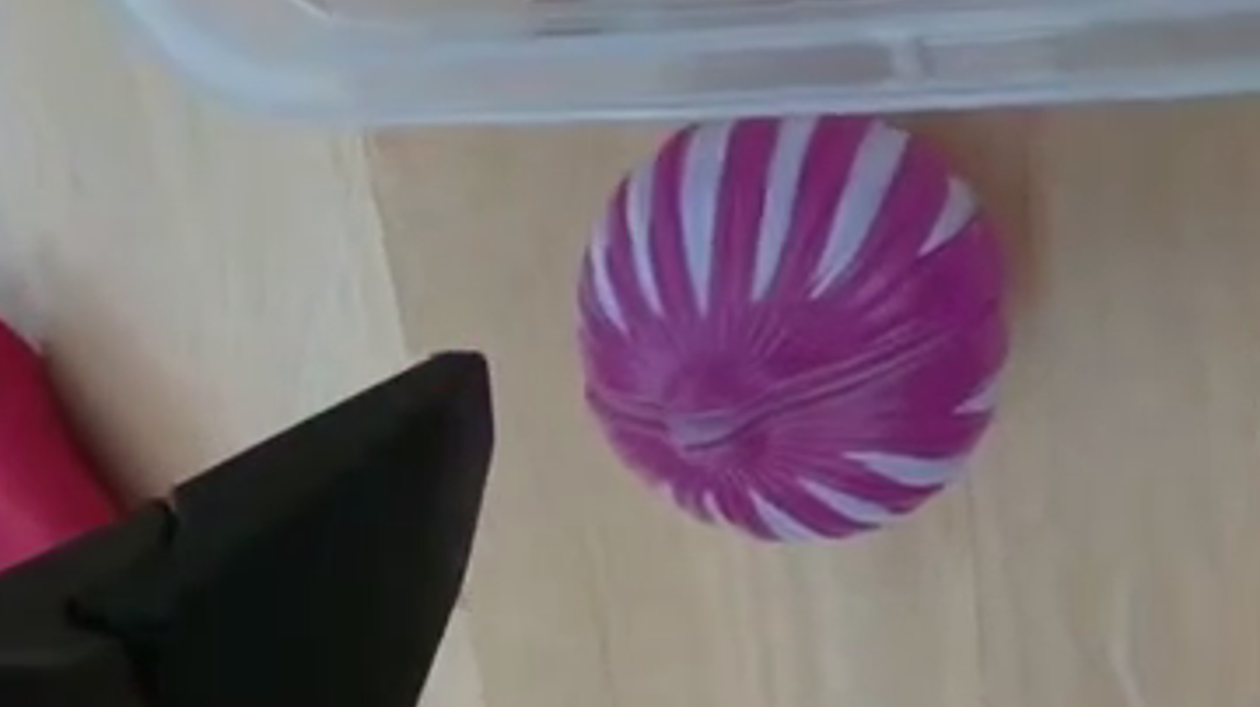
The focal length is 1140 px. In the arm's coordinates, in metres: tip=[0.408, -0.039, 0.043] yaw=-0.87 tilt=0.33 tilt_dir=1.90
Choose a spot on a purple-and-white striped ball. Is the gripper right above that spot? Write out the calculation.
Purple-and-white striped ball: at (792, 278)
Where the gripper would land: (921, 364)
Error right in the image ≈ -0.014 m
Error up in the image ≈ 0.009 m
Image right, in the arm's axes = (cos(yaw), sin(yaw)) = (cos(-0.87), sin(-0.87)) = (0.645, -0.764)
Image up, in the arm's axes = (-sin(yaw), cos(yaw)) = (0.764, 0.645)
Move = error right × image right + error up × image up = -0.014 × (0.645, -0.764) + 0.009 × (0.764, 0.645) = (-0.002, 0.017) m
Target = tip + move = (0.408, -0.039) + (-0.002, 0.017) = (0.406, -0.022) m
Distance to move = √((-0.002)² + 0.017²) = 0.017 m
Lined up (within 0.02 m)? 0.017 < 0.02, so yes
